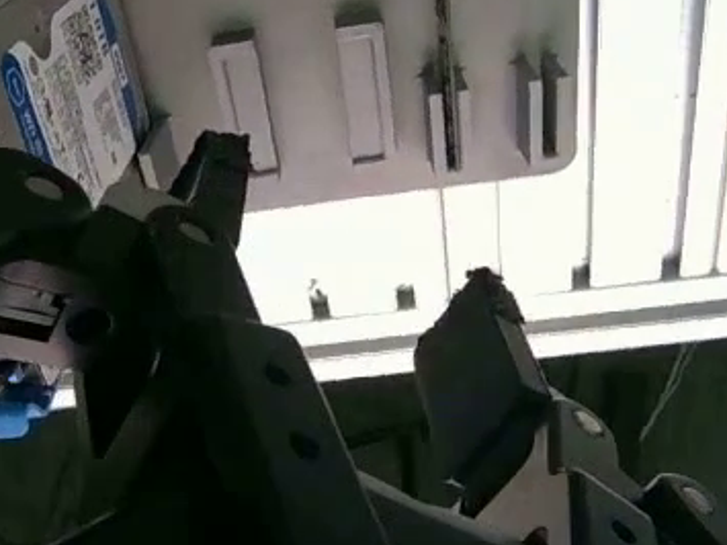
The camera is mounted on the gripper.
1. which is nearer, the disk seen at (58, 89) or the surface at (713, 384)
Use a full sentence.
The disk seen at (58, 89) and the surface at (713, 384) differ in depth, and the closer of them is the disk seen at (58, 89).
2. which is nearer, the surface at (476, 324) or the surface at (426, 113)
Use a full sentence.
The surface at (476, 324) and the surface at (426, 113) differ in depth, and the closer of them is the surface at (476, 324).
3. which is nearer, the surface at (670, 539) or the surface at (160, 78)
Use a full sentence.
The surface at (670, 539) and the surface at (160, 78) differ in depth, and the closer of them is the surface at (670, 539).
4. Length of the straight line joining the surface at (426, 113) and the disk seen at (58, 89)? Use a full sentence.
The surface at (426, 113) and the disk seen at (58, 89) sit about 5.6 inches from each other.
